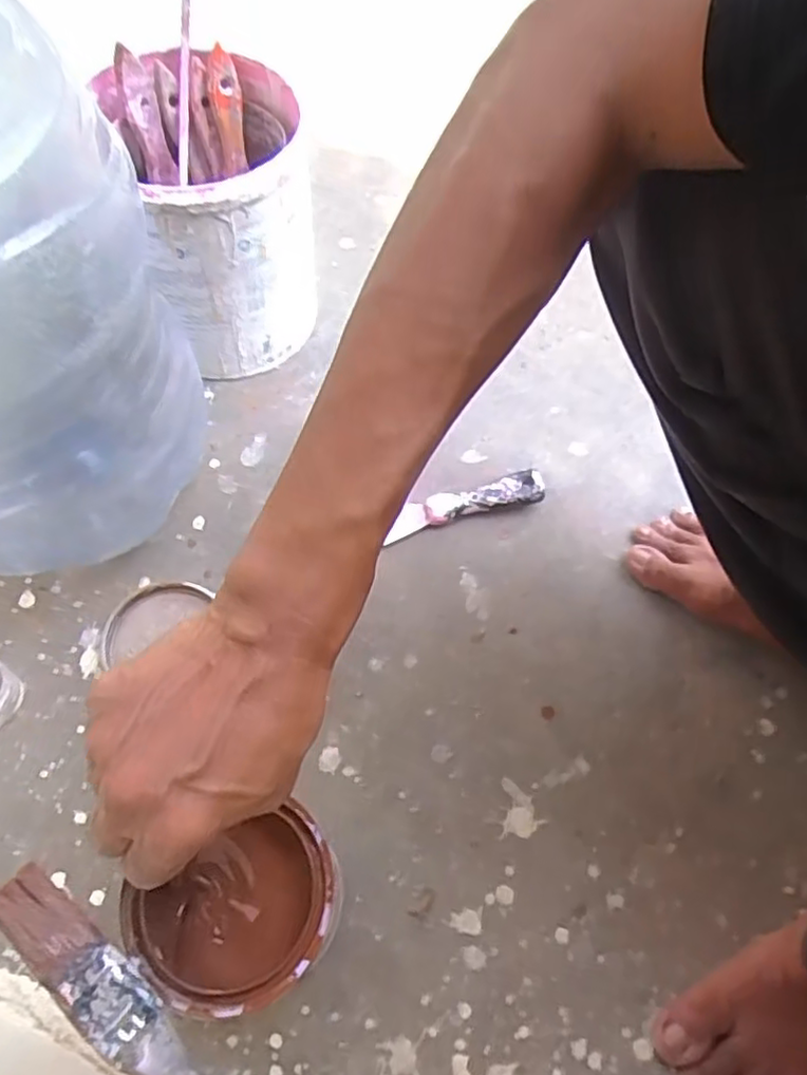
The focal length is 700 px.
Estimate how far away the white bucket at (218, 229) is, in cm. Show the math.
Endpoints: (235, 53), (292, 356)
Real size ≈ 26.9 cm
Apparent size = sqrt((292 - 235)^2 + (356 - 53)^2) = 308 px
Depth = focal length * real size / apparent size = 700 * 26.9 / 308 = 61.1 cm
